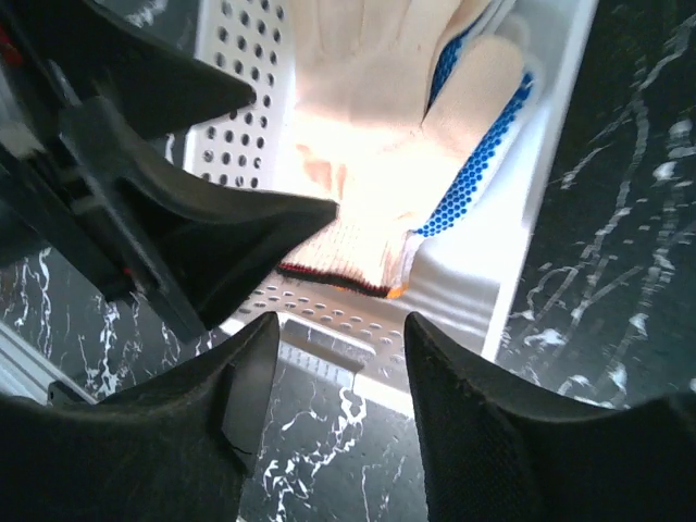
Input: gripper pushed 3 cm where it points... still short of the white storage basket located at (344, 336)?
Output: Yes.
